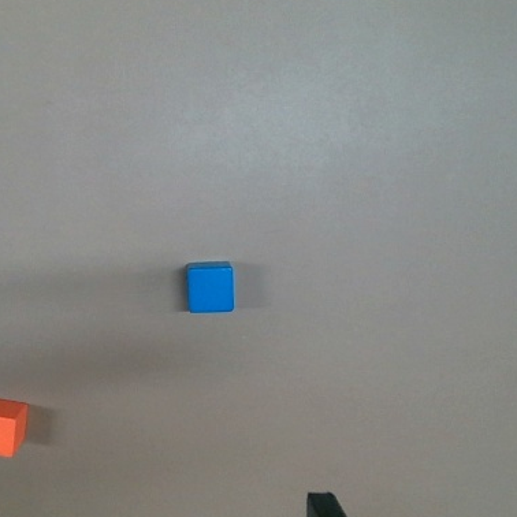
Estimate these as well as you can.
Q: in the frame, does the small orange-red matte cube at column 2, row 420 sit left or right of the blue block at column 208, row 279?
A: left
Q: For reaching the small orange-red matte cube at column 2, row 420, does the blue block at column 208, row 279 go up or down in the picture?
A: down
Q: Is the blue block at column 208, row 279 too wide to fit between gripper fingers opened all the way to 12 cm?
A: no
